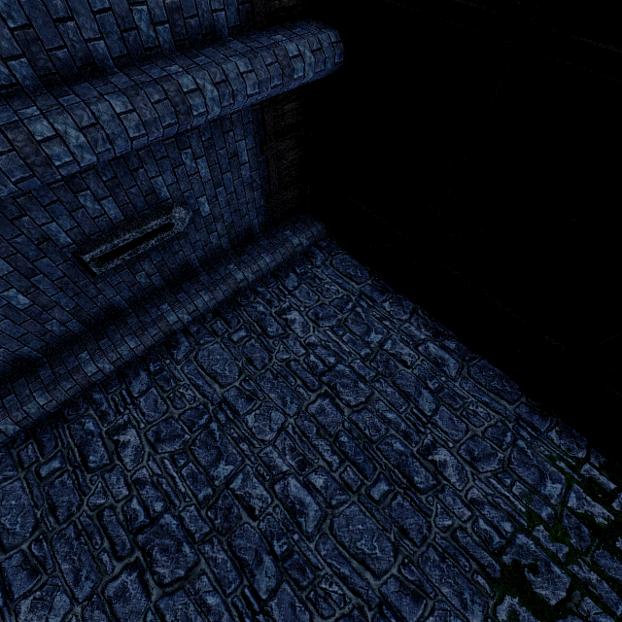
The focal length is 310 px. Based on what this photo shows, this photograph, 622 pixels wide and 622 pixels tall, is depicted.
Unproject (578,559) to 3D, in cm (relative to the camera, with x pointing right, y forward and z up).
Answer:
(369, 429, -342)

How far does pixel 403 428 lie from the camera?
5.14 meters

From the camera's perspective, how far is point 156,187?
467 centimetres

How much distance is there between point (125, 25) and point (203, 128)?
137cm

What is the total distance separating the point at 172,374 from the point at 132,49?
4558mm

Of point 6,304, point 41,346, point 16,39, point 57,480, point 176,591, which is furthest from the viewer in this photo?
point 41,346

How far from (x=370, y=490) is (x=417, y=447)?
1.01 m

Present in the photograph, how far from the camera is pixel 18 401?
4.87 m

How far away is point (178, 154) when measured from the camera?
15.0 feet

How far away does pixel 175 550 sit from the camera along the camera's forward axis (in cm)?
421

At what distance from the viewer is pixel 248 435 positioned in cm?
501

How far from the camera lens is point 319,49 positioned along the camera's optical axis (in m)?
4.15

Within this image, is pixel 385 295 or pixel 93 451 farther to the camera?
pixel 385 295

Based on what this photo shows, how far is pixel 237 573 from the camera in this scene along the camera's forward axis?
4.11 meters

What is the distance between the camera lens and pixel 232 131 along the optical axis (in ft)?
16.1

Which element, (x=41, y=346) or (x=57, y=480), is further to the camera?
(x=41, y=346)

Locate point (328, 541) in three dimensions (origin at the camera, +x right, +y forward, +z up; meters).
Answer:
(0.24, 4.31, -3.20)

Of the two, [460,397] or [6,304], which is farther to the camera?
[460,397]

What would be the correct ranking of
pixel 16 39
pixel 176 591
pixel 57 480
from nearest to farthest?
pixel 16 39 → pixel 176 591 → pixel 57 480

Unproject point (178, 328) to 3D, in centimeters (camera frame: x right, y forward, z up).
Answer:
(-251, 588, -34)

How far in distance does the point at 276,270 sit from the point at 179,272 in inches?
77.4

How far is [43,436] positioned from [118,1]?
232 inches

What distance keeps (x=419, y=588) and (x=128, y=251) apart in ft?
20.9
